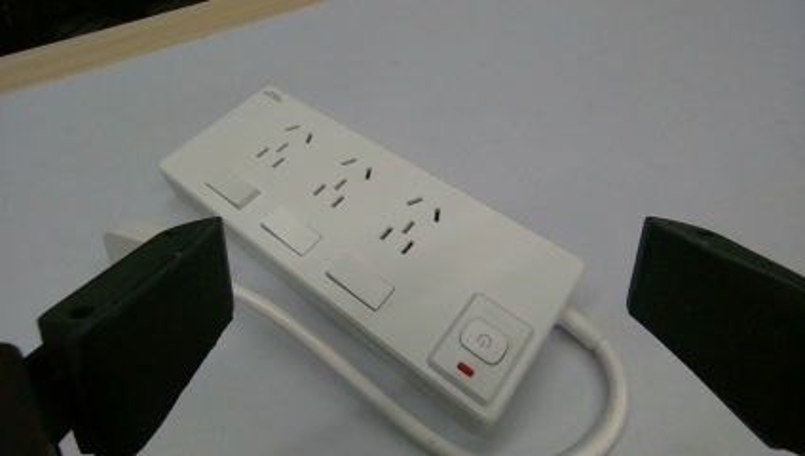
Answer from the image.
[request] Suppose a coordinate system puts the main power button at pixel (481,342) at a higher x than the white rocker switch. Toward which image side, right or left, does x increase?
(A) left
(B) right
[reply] B
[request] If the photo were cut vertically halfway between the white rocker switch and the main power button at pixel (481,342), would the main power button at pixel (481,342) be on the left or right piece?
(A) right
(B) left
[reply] A
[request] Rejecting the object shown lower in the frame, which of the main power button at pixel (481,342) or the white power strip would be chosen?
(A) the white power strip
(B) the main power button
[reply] A
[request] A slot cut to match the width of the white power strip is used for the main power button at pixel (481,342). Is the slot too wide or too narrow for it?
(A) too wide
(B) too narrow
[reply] A
